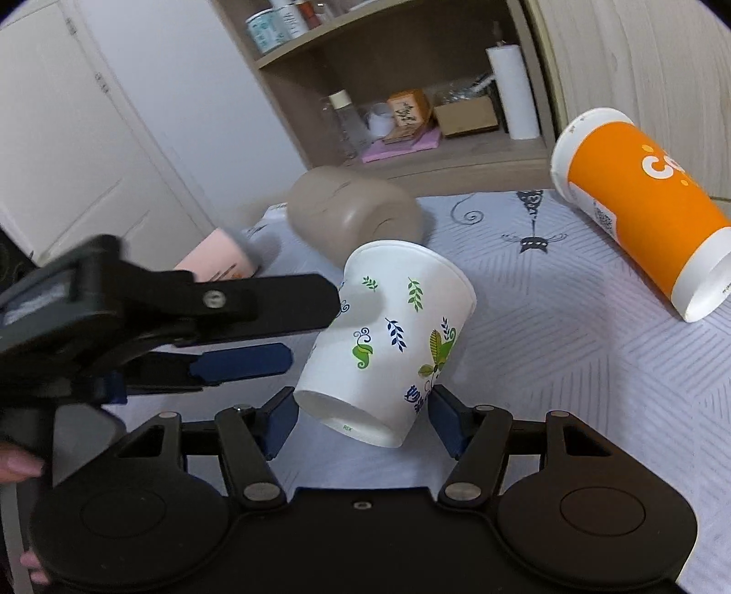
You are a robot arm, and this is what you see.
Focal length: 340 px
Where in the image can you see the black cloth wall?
Black cloth wall not visible
Find a white leaf-print cup and give the pixel.
(x=389, y=338)
Does the surface at (x=144, y=239) sit beyond the 74 centimetres mark from the camera?
Yes
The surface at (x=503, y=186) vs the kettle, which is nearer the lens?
Can't see any kettle
